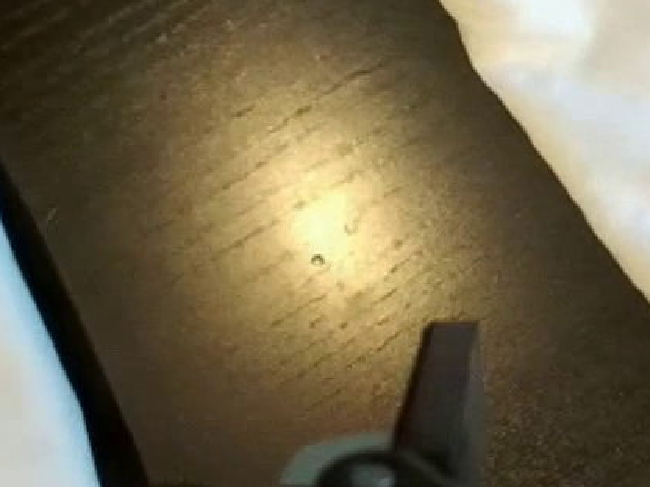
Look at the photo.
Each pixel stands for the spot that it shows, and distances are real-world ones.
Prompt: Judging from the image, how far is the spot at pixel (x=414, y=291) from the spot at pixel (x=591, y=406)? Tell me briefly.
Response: approx 2.4 in

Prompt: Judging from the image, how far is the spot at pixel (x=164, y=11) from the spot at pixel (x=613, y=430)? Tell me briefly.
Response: approx 6.6 in

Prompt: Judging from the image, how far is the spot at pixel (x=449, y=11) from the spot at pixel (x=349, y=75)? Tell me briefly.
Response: approx 1.4 in

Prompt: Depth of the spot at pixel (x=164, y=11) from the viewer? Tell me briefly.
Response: 12.3 in.

